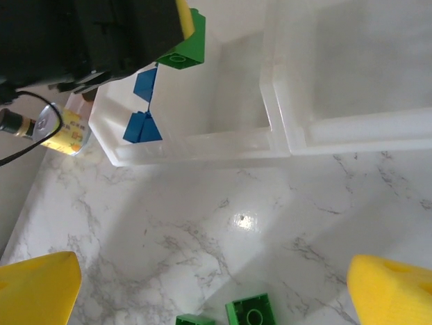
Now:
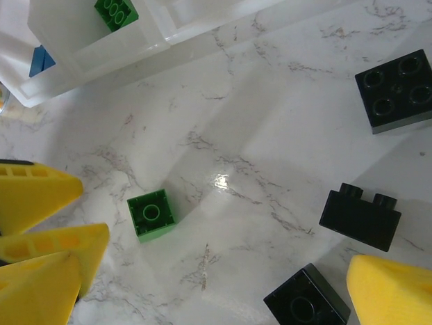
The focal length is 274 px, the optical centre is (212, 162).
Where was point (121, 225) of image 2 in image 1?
[205, 311]
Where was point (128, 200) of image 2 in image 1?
[233, 302]
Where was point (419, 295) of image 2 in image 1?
on the gripper
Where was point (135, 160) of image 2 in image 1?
[229, 248]
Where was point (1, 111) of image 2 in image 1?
[76, 153]
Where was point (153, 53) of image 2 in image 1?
[271, 156]
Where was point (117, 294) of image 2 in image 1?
out of view
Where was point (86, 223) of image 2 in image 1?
[163, 297]
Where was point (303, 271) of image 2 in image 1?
out of view
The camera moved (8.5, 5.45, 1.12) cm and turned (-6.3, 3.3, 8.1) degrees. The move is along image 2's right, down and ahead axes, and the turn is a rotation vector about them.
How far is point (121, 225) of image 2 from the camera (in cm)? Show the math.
Same point in image 1: (205, 311)
Lens distortion: small
Without the rotation = (205, 311) rotated by (6.3, -3.3, -8.1) degrees = (208, 275)
Disparity in x = 208 - 121 = 87 px
Pixels from centre = 208 - 212 = -4 px
Depth = (focal length * move right - pixels from centre * move ahead) / disparity = (274 * 8.5 - (-4) * 1.12) / 87 = (2329 - (-4.48)) / 87 = 2333.48 / 87 = 26.8 cm
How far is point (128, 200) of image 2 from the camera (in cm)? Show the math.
Same point in image 1: (233, 302)
Lens distortion: small
Without the rotation = (233, 302) rotated by (6.3, -3.3, -8.1) degrees = (233, 262)
Disparity in x = 233 - 128 = 105 px
Pixels from centre = 233 - 212 = 21 px
Depth = (focal length * move right - pixels from centre * move ahead) / disparity = (274 * 8.5 - 21 * 1.12) / 105 = (2329 - 23.52) / 105 = 2305.48 / 105 = 22.0 cm
